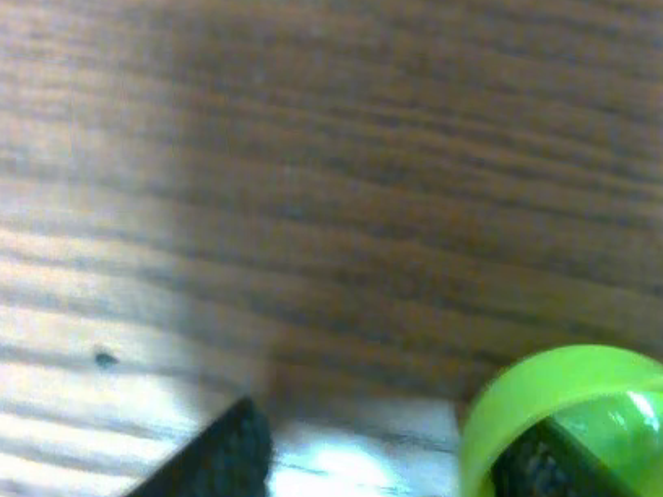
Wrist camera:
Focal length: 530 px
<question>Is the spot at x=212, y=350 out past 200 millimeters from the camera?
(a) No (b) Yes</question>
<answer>(a) No</answer>
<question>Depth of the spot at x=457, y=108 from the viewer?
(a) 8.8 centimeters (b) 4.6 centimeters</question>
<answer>(a) 8.8 centimeters</answer>
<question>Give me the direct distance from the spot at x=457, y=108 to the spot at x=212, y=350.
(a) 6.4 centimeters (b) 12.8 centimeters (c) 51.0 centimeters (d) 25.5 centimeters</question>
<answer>(a) 6.4 centimeters</answer>
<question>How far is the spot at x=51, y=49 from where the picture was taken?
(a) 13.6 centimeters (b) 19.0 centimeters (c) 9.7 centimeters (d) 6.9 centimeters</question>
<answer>(c) 9.7 centimeters</answer>
